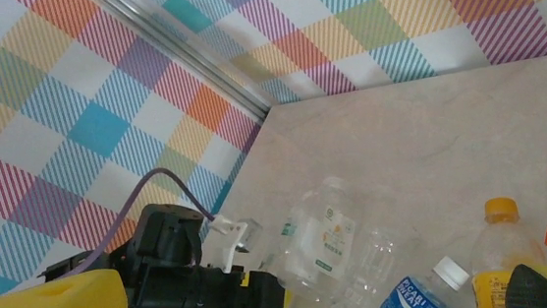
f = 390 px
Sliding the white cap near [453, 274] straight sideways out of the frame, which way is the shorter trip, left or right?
right
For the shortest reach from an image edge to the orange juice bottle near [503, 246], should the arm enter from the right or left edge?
right
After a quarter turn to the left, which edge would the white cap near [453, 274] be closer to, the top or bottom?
top
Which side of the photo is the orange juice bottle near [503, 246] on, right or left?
right
